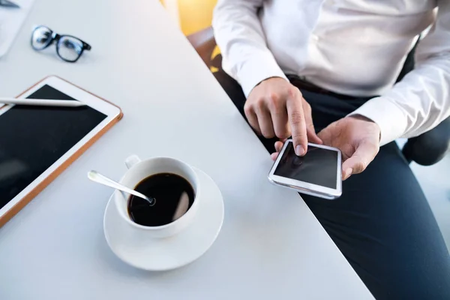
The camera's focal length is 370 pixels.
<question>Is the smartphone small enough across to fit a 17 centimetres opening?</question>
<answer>Yes</answer>
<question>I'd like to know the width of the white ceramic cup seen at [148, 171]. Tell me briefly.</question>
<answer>The white ceramic cup seen at [148, 171] measures 10.9 centimetres across.</answer>
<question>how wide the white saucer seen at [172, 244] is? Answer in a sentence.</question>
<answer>For the white saucer seen at [172, 244], the width is 14.3 centimetres.</answer>
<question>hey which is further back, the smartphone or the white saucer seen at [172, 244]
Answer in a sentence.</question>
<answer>Given the smartphone and the white saucer seen at [172, 244], the farther one from the lens is the smartphone.</answer>
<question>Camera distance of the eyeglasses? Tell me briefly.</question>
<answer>The eyeglasses are at a depth of 70.4 centimetres.</answer>
